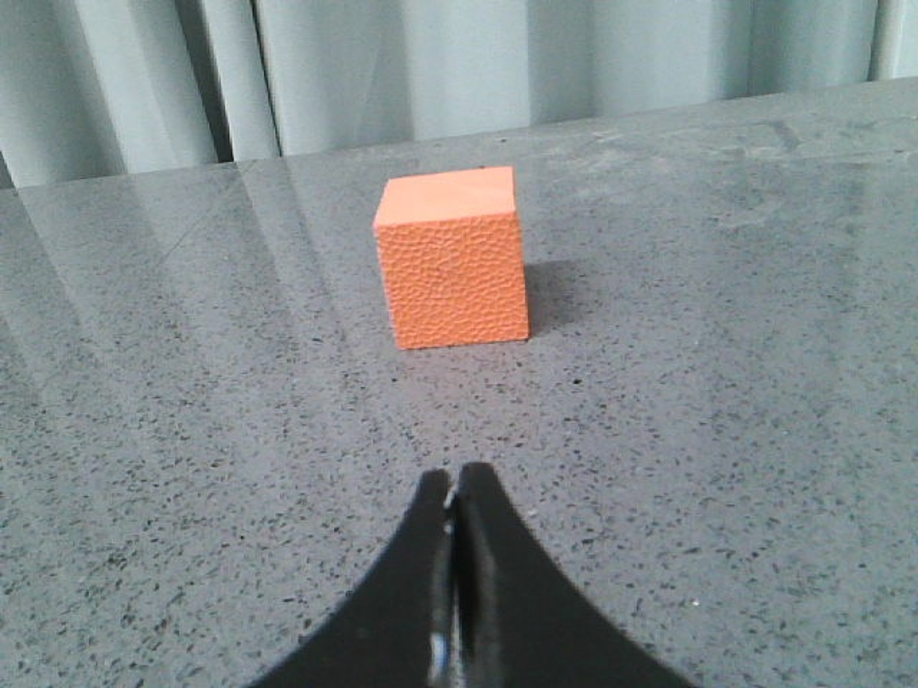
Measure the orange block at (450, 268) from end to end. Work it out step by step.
Physical size ≈ 8.1 cm
Endpoints: (442, 173), (457, 344)
Size in pixels = √((457 − 442)² + (344 − 173)²) = 172 px
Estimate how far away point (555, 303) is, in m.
0.335
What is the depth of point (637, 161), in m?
0.511
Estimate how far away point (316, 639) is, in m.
0.068
